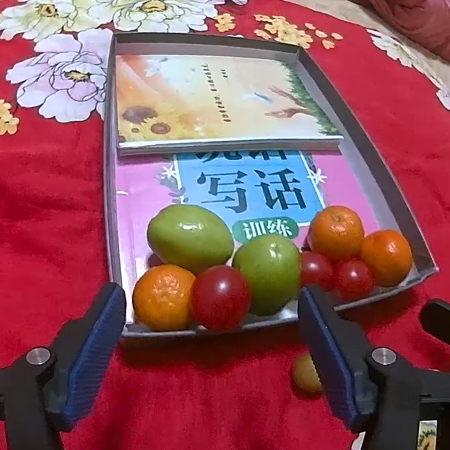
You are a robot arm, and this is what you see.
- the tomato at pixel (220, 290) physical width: 0.029 m
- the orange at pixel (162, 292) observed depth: 0.163 m
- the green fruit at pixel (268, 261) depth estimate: 0.169 m
